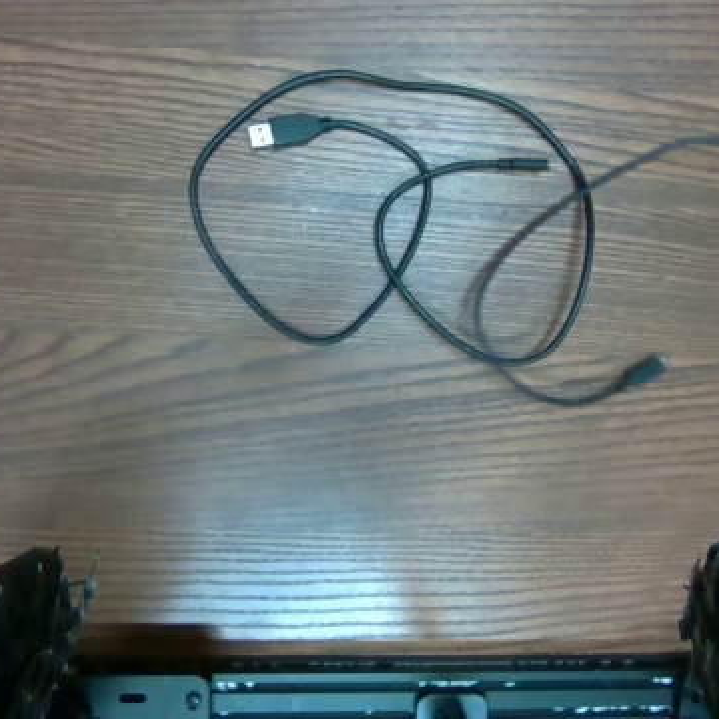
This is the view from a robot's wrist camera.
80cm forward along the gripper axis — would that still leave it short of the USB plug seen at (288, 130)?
no
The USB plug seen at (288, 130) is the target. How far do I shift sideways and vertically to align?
left: 5.8cm and up: 2.7cm
